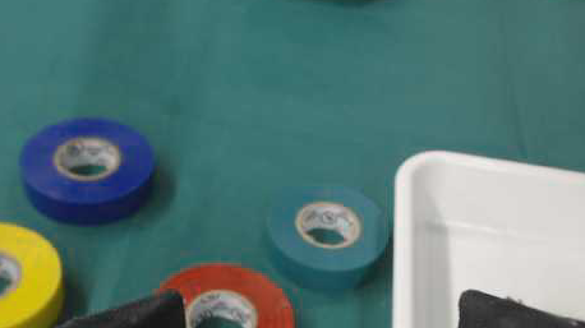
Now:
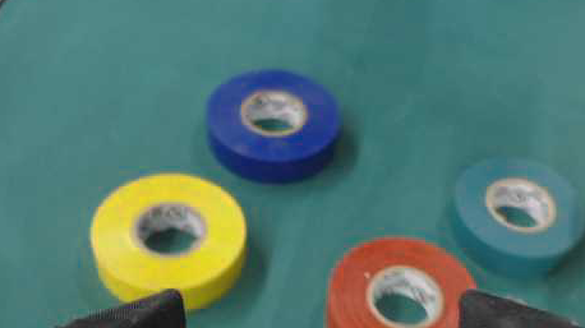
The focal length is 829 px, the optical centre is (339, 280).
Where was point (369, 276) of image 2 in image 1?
[187, 301]
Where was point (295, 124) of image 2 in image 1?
[111, 167]
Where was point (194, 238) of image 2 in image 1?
[10, 281]
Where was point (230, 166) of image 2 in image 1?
[46, 211]
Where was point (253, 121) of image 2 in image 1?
[68, 168]
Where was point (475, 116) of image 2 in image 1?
[285, 149]
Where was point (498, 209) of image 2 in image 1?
[309, 231]
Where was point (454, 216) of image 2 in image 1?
[266, 240]
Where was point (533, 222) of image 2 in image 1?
[341, 240]
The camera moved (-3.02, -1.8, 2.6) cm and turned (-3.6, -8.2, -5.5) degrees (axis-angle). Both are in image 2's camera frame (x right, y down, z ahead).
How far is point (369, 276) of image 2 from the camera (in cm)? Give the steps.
In image 1: (187, 301)
Lens distortion: small
Corrected for the turn = (187, 301) rotated by (3.6, 8.2, 5.5) degrees = (308, 240)
Parallax in x = 308 − 369 = -61 px
Pixels from centre = 308 − 339 = -31 px
Depth = (focal length × move right − pixels from centre × move ahead) / parallax = (829 × (-3.02) − (-31) × 2.6) / (-61) = (-2503.58 − (-80.6)) / (-61) = -2422.98 / (-61) = 39.7 cm
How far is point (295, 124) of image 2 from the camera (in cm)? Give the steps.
In image 1: (111, 167)
Lens distortion: small
Corrected for the turn = (111, 167) rotated by (3.6, 8.2, 5.5) degrees = (247, 102)
Parallax in x = 247 − 295 = -48 px
Pixels from centre = 247 − 339 = -92 px
Depth = (focal length × move right − pixels from centre × move ahead) / parallax = (829 × (-3.02) − (-92) × 2.6) / (-48) = (-2503.58 − (-239.2)) / (-48) = -2264.38 / (-48) = 47.2 cm
